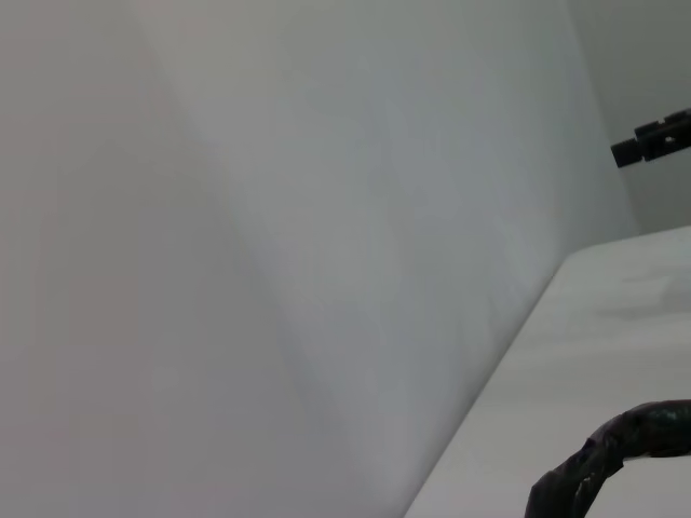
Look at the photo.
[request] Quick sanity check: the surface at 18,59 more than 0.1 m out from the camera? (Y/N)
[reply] Y.
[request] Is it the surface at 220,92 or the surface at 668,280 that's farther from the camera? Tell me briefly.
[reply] The surface at 668,280, I'd say.
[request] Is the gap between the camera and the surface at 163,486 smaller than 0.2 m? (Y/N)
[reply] N.
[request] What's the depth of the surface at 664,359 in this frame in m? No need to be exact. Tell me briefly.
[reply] 0.45 m.
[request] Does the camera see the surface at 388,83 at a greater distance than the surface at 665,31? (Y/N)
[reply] N.
